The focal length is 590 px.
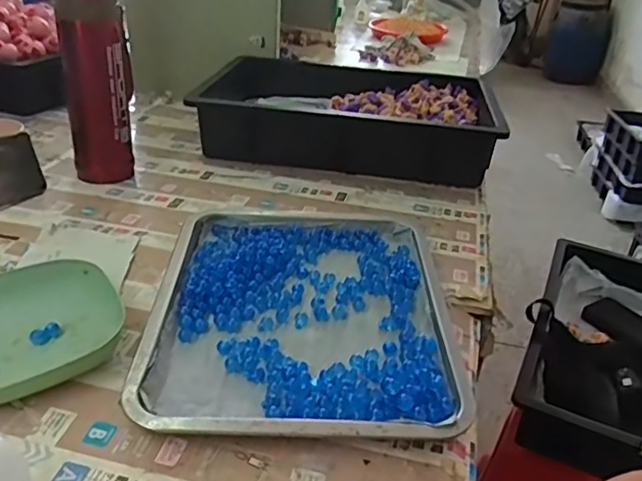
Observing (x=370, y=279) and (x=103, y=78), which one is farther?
(x=103, y=78)

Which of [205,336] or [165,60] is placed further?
[165,60]

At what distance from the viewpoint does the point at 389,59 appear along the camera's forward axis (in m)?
1.466

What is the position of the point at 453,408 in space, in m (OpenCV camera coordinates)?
(0.100, 0.127, 0.444)

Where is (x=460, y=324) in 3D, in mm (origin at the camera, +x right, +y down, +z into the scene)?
(132, 80, 558)

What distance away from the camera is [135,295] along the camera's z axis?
22.16 inches

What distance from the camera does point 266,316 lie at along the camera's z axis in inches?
21.10

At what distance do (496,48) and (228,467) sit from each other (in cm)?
203.7

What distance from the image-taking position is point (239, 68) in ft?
3.457

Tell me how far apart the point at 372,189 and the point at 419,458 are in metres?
0.437

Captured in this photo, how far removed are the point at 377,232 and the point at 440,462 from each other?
0.288 m

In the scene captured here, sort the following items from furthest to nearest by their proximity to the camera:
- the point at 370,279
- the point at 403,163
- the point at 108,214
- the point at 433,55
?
the point at 433,55, the point at 403,163, the point at 108,214, the point at 370,279

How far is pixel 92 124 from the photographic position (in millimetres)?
742

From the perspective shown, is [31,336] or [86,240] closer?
[31,336]

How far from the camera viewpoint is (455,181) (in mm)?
821

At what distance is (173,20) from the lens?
112.3 cm

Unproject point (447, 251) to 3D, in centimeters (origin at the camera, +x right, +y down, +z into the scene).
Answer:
(14.4, 1.2, 66.9)

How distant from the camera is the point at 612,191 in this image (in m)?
2.216

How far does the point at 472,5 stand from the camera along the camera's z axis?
7.084ft

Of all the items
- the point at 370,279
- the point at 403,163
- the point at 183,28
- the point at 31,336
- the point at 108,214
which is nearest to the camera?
the point at 31,336

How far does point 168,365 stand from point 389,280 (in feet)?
0.757

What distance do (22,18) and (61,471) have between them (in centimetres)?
89.2

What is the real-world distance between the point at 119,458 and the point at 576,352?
65.8 centimetres
